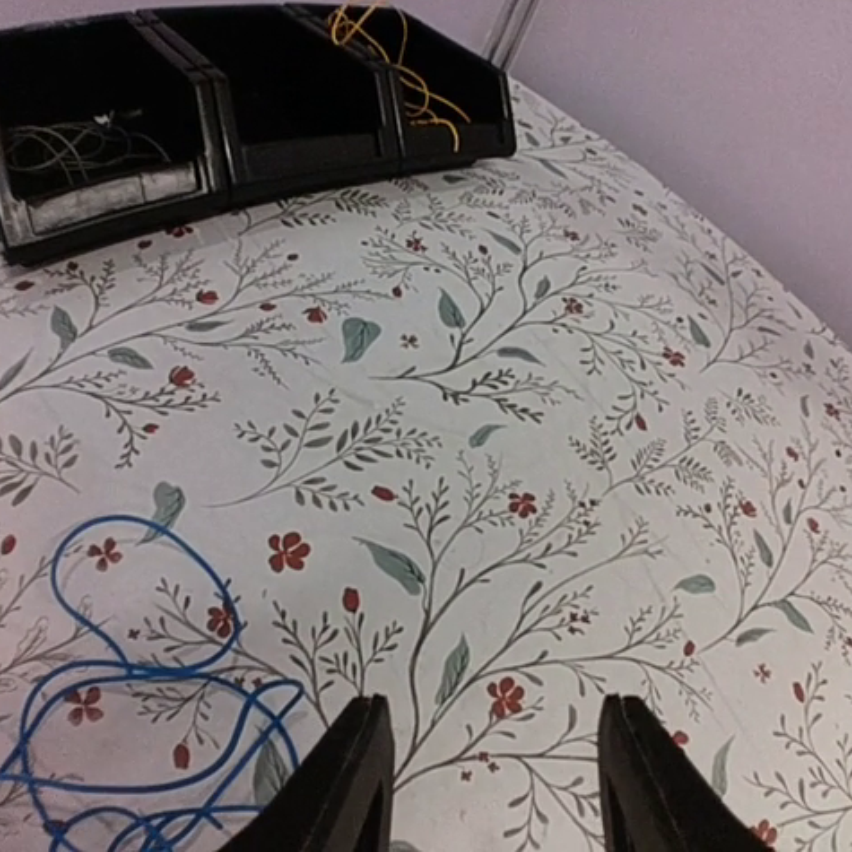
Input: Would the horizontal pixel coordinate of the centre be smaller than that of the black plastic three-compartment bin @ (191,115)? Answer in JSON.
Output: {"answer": "no"}
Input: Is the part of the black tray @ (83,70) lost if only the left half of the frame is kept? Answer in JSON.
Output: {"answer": "no"}
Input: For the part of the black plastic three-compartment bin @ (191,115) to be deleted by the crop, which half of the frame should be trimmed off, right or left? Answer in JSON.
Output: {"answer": "left"}
